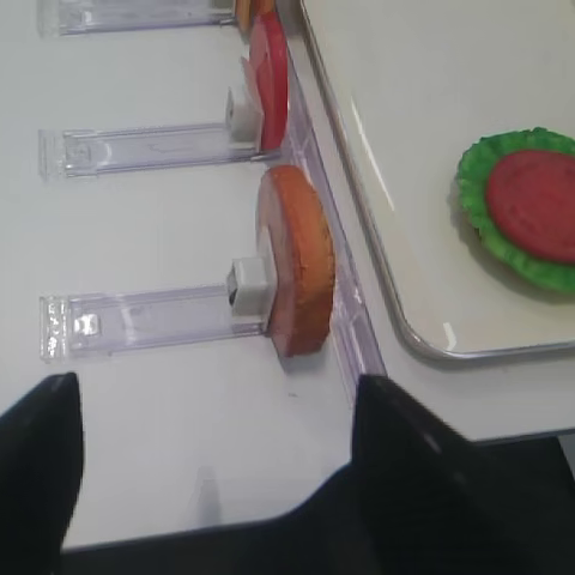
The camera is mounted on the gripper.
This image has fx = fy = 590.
How far am I from the red tomato slice near 542,192, measured at the fingertips? Roughly is fine. Use a full sentence.
Answer:
The distance separating the red tomato slice near 542,192 from the fingertips is 0.32m.
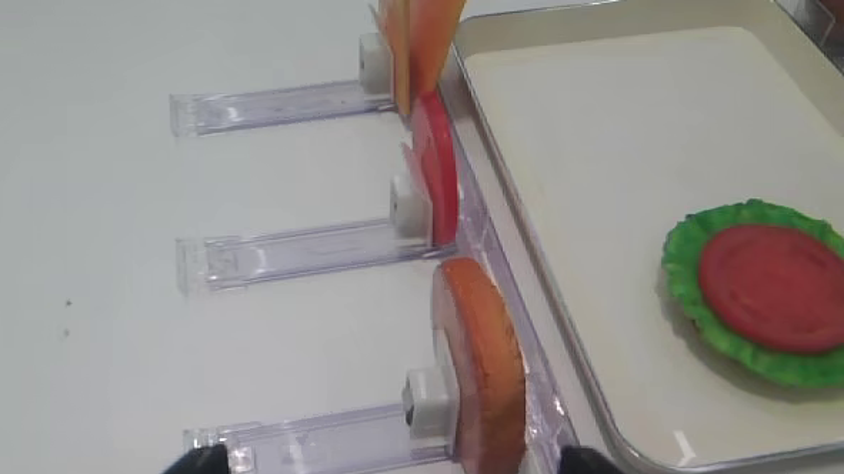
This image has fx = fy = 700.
How far am I from the red tomato slice near 773,281, measured at the fingertips? Roughly is fine. Use a full sentence.
Answer:
The distance separating the red tomato slice near 773,281 from the fingertips is 0.31m.
